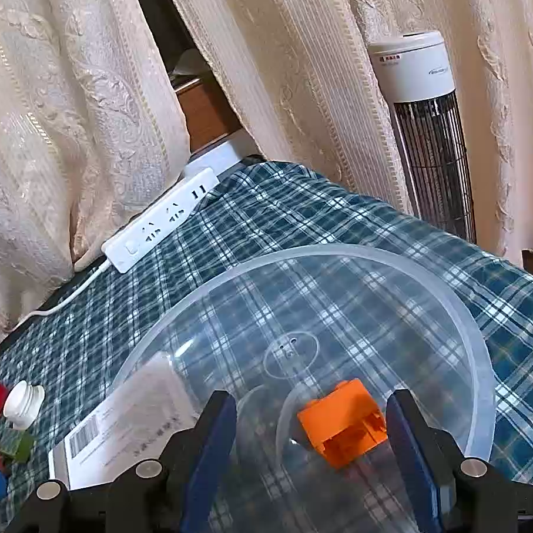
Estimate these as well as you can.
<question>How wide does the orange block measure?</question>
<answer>3.1 centimeters</answer>
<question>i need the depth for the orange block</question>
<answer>14.2 centimeters</answer>
